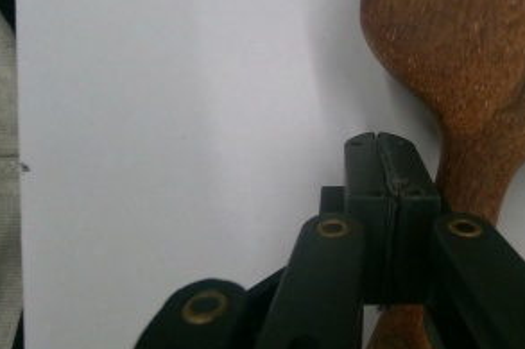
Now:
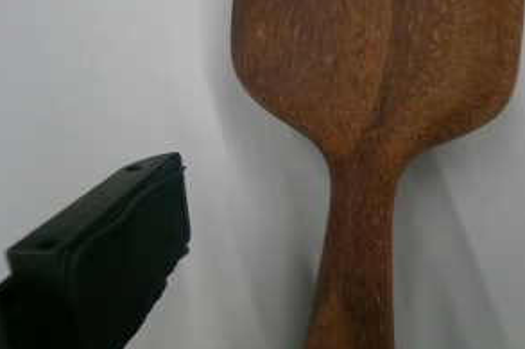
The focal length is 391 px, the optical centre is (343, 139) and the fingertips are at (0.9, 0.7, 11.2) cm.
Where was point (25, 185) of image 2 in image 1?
[109, 125]
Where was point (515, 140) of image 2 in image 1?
out of view
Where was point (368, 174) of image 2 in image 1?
[490, 159]
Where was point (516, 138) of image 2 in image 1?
out of view
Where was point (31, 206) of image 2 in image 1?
[113, 149]
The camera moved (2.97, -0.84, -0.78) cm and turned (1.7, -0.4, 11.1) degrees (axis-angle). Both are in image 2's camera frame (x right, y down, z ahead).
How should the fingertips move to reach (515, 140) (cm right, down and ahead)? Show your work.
Same point in image 1: out of view, so can't triangulate
Depth by eye ~ 13.6 cm
Right of the camera = (x - centre x) * depth / focal length = (515 - 343) * 13.6 / 391 = 6.0 cm
Down from the camera = (y - centre y) * depth / focal length = (140 - 139) * 13.6 / 391 = 0.0 cm
From the fingertips = (right, down, depth) - fingertips = (6.0, 0.0, 13.6) - (0.9, 0.7, 11.2) = (5.1, -0.7, 2.4) cm
Is that point where the fingertips would close? no
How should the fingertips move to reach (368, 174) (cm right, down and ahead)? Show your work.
Same point in image 1: (490, 159)
Lens distortion: small
With the camera's turn undone = (490, 159) rotated by (-1.7, 0.4, -11.1) degrees = (495, 142)
Shift in x = 495 - 368 = 127 px
Pixels from centre = 495 - 343 = 152 px
Depth = (focal length * move right - pixels from centre * move ahead) / shift = (391 * 2.97 - 152 * (-0.78)) / 127 = (1161.27 - (-118.56)) / 127 = 1279.83 / 127 = 10.1 cm
Right of the camera = (x - centre x) * depth / focal length = (368 - 343) * 10.1 / 391 = 0.6 cm
Down from the camera = (y - centre y) * depth / focal length = (174 - 139) * 10.1 / 391 = 0.9 cm
From the fingertips = (right, down, depth) - fingertips = (0.6, 0.9, 10.1) - (0.9, 0.7, 11.2) = (-0.3, 0.2, -1.1) cm
Is that point where the fingertips would close? yes
